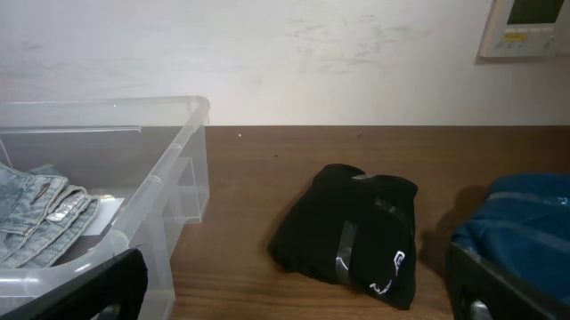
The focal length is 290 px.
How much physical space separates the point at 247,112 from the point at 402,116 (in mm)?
334

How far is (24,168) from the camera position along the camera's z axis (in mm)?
394

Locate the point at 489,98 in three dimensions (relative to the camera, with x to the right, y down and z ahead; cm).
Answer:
(43.0, -12.6, 59.5)

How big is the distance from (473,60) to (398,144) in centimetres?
22.4

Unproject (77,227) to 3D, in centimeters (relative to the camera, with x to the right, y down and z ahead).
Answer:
(-25.1, 8.4, 35.1)

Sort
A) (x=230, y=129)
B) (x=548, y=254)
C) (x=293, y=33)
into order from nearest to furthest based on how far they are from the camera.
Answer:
(x=548, y=254)
(x=293, y=33)
(x=230, y=129)

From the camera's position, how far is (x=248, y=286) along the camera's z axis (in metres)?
0.28

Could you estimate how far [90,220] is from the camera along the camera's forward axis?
1.184 ft

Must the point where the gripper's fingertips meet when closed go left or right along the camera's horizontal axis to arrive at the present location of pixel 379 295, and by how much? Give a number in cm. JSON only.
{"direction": "right", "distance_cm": 8.6}

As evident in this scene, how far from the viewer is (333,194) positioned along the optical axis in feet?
1.07

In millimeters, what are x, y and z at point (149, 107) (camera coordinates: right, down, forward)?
(-161, -63, 348)

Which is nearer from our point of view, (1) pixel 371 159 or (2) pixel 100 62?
(1) pixel 371 159

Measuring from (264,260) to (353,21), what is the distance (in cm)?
44.9

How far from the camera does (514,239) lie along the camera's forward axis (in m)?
0.26

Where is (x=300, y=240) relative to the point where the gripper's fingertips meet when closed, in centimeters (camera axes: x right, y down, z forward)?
(1.8, 4.7, 19.4)

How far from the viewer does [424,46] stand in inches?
21.61

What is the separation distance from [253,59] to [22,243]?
1.477ft

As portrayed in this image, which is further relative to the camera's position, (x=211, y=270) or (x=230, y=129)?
(x=230, y=129)

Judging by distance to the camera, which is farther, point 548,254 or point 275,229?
point 275,229

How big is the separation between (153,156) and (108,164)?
65 mm

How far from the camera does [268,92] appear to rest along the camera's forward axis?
604 millimetres

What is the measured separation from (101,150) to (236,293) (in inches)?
10.19

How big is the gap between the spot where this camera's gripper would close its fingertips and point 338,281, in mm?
201

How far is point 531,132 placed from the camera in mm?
591

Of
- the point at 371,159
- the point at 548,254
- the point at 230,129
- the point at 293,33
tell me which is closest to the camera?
the point at 548,254

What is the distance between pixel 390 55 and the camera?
559 millimetres

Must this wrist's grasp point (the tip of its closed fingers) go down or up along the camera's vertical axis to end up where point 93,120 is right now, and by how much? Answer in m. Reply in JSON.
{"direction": "up", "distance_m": 0.083}
